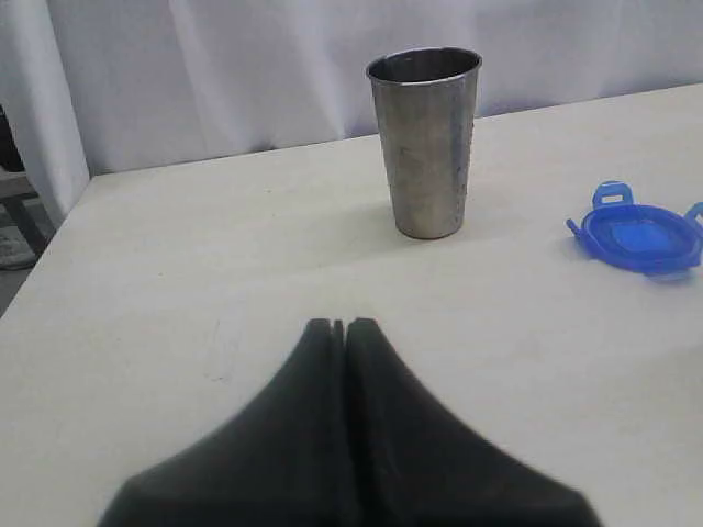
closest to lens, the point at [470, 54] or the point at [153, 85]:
the point at [470, 54]
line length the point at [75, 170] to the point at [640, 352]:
601 mm
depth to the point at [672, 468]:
273 mm
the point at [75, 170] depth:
636 mm
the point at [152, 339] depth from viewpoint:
408 mm
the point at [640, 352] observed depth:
335 mm
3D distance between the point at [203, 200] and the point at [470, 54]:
318 mm
